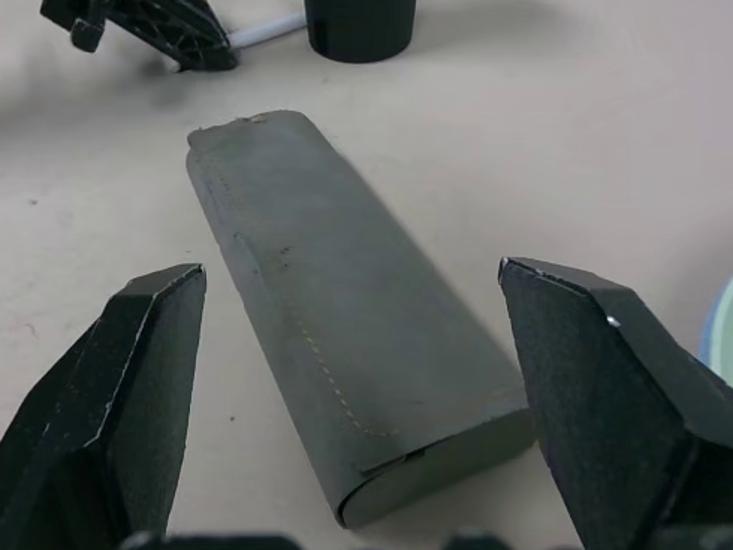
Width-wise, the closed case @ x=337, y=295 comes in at 5.5 cm.
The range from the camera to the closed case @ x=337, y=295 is 16.6 cm.
